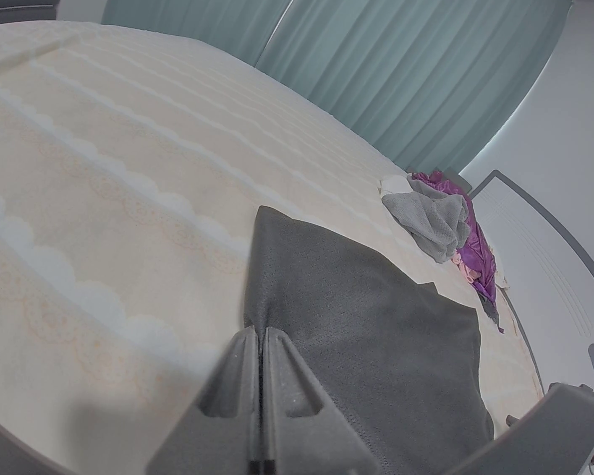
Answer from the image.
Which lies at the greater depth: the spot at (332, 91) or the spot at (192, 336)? The spot at (332, 91).
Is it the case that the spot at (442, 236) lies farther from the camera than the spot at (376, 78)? No.
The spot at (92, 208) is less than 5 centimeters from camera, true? No.
